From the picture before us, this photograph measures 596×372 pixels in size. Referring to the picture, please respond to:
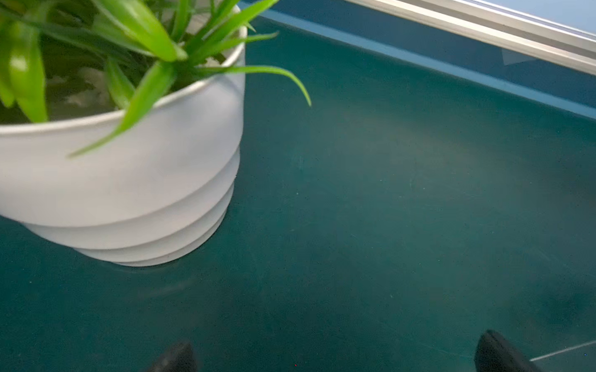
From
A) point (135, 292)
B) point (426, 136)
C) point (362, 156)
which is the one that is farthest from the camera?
point (426, 136)

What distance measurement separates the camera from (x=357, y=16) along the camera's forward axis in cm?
32.7

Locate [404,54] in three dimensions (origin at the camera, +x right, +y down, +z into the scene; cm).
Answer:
(13.7, -15.7, 33.7)

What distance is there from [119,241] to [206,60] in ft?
0.274

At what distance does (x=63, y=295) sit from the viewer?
162 millimetres

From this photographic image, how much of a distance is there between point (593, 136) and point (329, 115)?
325 millimetres

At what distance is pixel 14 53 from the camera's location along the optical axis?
84 mm

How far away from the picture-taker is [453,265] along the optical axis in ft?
0.610

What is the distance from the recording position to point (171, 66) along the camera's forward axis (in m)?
0.091

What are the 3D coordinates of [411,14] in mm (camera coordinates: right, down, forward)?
(129, -183, 296)

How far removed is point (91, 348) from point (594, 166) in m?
0.439

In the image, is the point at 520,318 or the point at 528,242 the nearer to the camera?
the point at 520,318

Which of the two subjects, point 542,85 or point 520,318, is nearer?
point 520,318

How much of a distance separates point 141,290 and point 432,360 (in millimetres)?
165

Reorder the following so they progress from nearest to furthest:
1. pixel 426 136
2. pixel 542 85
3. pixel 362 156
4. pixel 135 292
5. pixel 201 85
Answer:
pixel 201 85 → pixel 135 292 → pixel 362 156 → pixel 426 136 → pixel 542 85

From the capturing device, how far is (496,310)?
170 mm

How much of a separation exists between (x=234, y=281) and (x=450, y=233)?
157mm

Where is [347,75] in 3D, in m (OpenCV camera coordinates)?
(0.056, -0.116, 0.303)

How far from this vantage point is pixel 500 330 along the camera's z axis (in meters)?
0.162

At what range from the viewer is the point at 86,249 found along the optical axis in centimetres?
14.1

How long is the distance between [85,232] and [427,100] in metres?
0.303

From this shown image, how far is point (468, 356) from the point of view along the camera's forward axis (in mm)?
153

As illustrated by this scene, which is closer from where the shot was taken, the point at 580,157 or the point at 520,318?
the point at 520,318
